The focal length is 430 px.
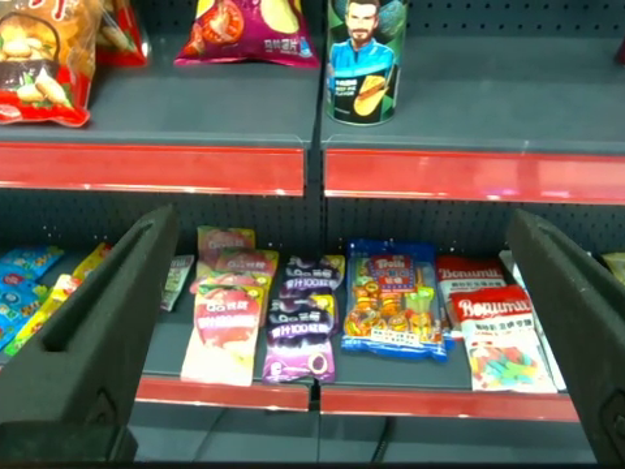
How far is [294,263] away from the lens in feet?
2.616

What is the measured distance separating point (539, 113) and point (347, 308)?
1.353ft

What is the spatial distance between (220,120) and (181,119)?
0.037 meters

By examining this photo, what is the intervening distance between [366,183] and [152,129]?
7.72 inches

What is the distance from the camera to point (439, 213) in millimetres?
787

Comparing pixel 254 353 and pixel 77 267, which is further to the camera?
pixel 77 267

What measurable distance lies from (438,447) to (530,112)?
2.396ft

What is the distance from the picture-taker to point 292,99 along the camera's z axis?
440mm

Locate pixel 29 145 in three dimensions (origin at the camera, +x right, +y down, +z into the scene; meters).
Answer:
(-0.256, -0.081, 0.390)

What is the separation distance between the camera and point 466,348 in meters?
0.675

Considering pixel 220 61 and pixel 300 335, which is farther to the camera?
pixel 300 335

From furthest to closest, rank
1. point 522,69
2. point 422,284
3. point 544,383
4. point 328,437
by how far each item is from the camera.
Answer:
point 328,437
point 422,284
point 544,383
point 522,69

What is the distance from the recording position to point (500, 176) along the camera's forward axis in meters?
0.363

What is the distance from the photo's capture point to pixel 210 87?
46.4 centimetres

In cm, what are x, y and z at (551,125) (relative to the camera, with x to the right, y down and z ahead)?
(21.4, -9.7, 38.6)

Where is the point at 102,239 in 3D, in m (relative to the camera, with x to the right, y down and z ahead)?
(-0.433, 0.010, 0.885)

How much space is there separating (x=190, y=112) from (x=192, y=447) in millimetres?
746

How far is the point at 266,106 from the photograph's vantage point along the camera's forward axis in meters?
0.428

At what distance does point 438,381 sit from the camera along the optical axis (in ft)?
2.116

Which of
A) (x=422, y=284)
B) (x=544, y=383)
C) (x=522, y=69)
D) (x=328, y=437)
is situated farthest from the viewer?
(x=328, y=437)

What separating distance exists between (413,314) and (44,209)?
0.731 meters

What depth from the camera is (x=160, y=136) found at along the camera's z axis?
1.234 feet

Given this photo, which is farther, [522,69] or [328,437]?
[328,437]
